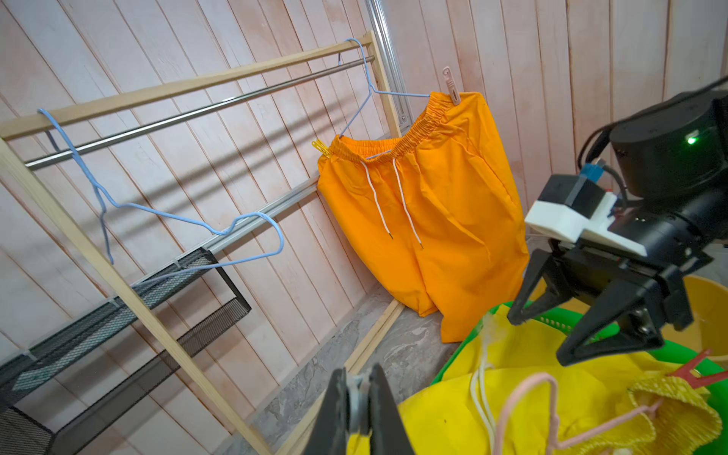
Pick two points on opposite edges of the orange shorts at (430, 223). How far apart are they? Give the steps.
Real size ≈ 37.2 cm
Edges: (360, 256), (515, 185)
Size in pixels = √((515 - 360)² + (256 - 185)²) = 170 px
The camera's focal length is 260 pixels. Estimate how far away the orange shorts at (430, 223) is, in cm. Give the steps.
Depth = focal length × real size / size in pixels = 260 × 37.2 / 170 = 56.9 cm
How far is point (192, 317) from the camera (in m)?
0.528
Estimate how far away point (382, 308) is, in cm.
70.9
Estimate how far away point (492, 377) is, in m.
0.337
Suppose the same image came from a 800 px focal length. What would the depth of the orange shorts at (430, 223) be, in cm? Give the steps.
Depth = focal length × real size / size in pixels = 800 × 37.2 / 170 = 175.1 cm
